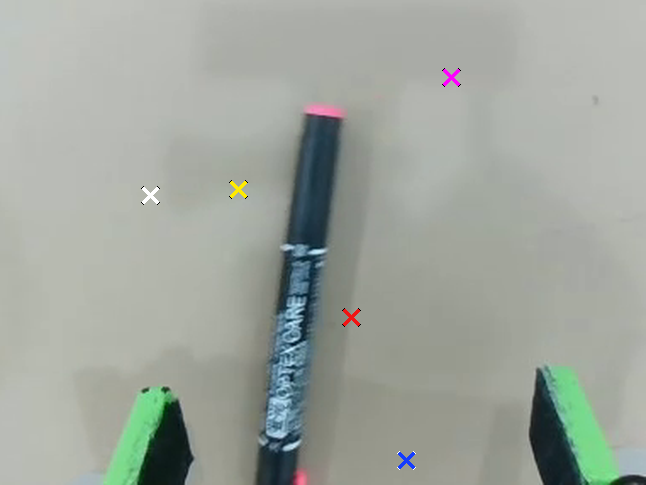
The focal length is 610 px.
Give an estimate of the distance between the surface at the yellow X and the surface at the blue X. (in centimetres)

Around 8.8 cm.

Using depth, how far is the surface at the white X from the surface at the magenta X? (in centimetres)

Around 8.0 cm.

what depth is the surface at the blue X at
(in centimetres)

Around 16.4 cm.

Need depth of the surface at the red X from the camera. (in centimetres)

Around 15.6 cm.

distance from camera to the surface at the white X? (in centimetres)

Around 15.0 cm.

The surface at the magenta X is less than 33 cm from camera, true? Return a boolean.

True

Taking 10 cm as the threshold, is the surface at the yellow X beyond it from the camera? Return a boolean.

True

